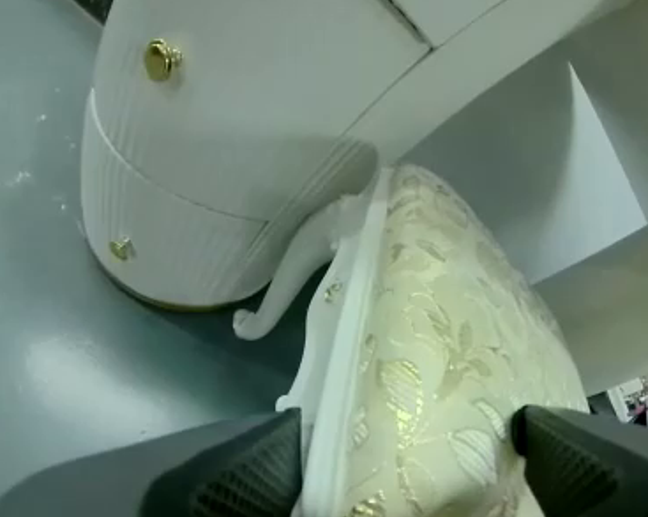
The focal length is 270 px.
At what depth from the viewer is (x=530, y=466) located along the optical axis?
0.188 ft

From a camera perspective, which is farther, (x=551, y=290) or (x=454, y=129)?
(x=454, y=129)

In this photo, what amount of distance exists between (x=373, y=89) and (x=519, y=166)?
0.55 meters

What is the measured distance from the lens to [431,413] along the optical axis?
0.07 metres

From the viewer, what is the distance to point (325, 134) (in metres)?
0.21

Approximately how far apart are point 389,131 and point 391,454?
231mm

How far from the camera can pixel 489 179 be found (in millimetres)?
560

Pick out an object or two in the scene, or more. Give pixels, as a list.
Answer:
- white ribbed table pedestal [258, 57]

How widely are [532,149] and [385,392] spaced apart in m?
0.69

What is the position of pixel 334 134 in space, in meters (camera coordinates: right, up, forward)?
(0.005, 0.099, 0.210)

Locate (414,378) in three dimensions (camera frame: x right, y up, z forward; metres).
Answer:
(0.027, -0.039, 0.077)

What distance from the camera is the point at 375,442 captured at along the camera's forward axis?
0.07m

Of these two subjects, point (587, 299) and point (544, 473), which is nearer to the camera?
point (544, 473)

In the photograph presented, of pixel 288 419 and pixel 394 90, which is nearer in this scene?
pixel 288 419

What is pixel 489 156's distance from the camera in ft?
1.76

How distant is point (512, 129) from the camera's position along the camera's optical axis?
480 mm

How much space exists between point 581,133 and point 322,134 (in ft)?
2.12

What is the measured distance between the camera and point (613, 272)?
0.901 feet
